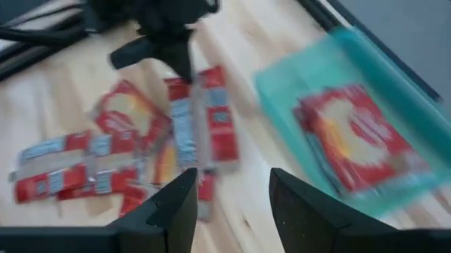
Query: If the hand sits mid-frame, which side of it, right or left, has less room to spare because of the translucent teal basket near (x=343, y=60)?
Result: right
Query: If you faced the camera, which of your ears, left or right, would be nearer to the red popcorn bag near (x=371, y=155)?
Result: left
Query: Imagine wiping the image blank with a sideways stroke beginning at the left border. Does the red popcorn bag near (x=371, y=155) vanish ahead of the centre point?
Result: no
